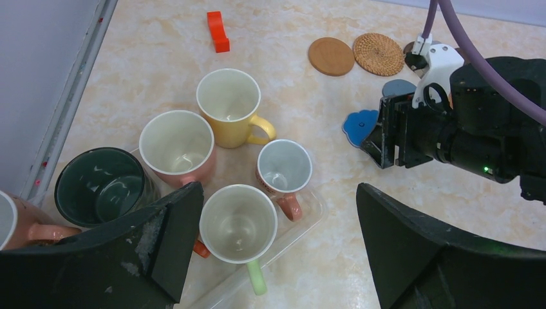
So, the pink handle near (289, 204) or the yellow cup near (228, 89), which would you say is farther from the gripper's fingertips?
the yellow cup
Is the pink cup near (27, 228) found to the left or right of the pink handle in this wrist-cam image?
left
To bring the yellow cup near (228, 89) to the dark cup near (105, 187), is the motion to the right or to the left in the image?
left
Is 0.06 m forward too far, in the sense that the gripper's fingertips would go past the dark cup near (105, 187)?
no
